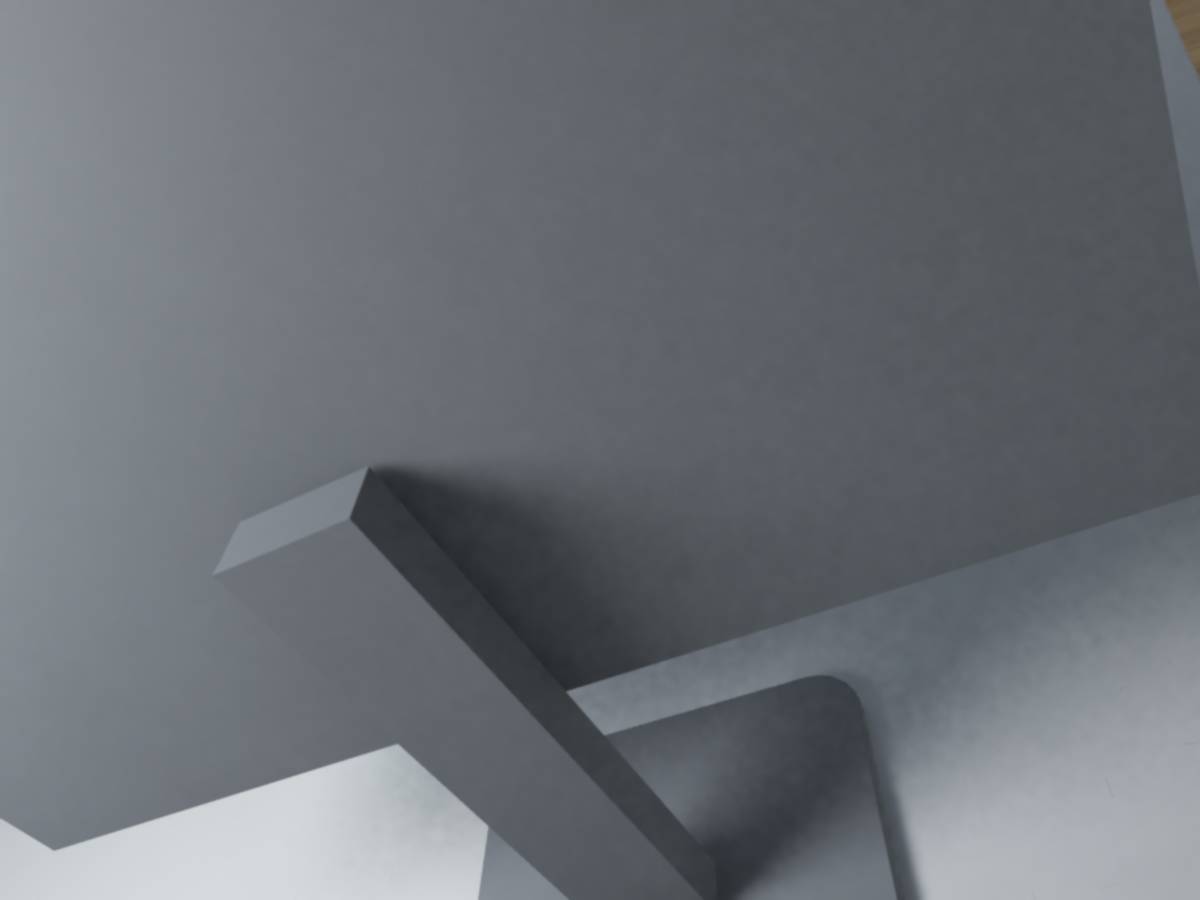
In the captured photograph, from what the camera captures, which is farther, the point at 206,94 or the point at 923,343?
the point at 923,343

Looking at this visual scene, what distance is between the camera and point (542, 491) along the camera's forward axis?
12.01 inches

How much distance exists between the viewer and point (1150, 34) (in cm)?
21.3

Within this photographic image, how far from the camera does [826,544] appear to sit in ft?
1.03

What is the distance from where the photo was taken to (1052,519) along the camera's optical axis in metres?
0.30

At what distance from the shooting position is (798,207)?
0.24m

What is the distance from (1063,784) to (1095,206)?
0.27 m

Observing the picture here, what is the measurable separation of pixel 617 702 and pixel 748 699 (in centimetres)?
9.2

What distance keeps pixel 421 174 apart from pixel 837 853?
0.34m

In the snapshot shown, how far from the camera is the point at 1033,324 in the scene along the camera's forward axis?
26.0 cm

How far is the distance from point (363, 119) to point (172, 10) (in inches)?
1.89

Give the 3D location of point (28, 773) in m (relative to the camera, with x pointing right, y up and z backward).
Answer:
(-0.258, -0.146, -0.421)

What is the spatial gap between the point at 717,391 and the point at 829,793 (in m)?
0.25

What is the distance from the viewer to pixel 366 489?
0.29 metres

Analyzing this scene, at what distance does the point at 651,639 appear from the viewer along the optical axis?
348 mm

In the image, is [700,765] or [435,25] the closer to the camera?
[435,25]

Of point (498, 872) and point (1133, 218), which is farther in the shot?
point (498, 872)

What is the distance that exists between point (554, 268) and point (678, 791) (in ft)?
1.06

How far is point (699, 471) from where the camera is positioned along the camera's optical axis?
0.30m

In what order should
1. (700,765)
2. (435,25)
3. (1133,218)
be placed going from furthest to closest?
(700,765), (1133,218), (435,25)

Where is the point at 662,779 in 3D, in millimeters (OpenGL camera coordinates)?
(33, -173, -490)

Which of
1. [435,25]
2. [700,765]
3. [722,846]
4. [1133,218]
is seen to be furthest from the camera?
[700,765]

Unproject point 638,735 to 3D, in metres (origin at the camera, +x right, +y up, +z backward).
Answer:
(0.021, -0.159, -0.520)
